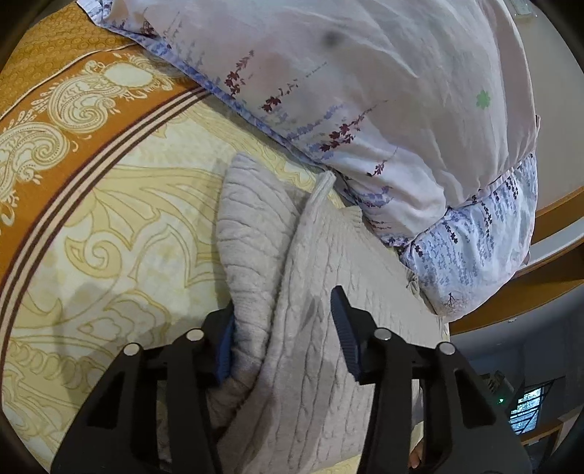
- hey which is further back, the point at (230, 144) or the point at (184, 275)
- The point at (230, 144)
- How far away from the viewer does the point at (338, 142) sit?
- About 17.9 centimeters
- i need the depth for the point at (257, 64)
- About 12.3 centimeters
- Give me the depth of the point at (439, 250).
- About 29.8 centimeters
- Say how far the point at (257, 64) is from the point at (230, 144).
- About 6.6 centimeters
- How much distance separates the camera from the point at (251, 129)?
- About 18.0 centimeters
